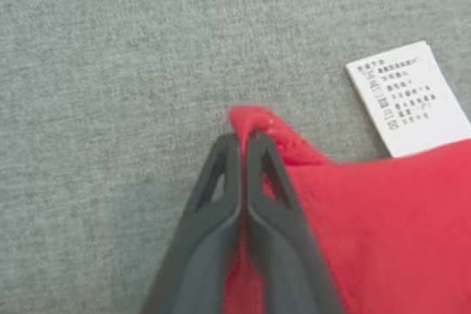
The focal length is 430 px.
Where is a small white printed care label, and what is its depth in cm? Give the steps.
Location: (403, 89)
Edge pixels: (385, 52), (435, 147)
Apparent size = √((435 − 385)² + (147 − 52)²) = 107 px
Physical size ≈ 3.0 cm
Depth = focal length × physical size / apparent size = 430 × 3.0 / 107 = 12.1 cm
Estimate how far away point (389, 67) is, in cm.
12.4
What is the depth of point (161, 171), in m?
0.118
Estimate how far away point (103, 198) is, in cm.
11.6
